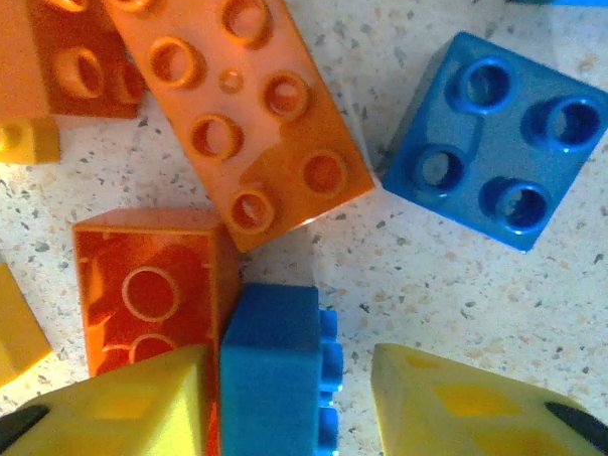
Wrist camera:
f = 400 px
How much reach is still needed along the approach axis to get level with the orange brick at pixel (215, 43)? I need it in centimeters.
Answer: Approximately 1.2 cm.
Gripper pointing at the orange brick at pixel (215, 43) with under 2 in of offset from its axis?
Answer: No.
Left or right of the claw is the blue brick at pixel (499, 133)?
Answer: Right.
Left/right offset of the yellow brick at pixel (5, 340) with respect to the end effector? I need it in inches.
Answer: 3.1 in left.
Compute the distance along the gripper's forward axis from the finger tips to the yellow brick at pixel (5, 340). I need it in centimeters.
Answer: Approximately 1.3 cm.
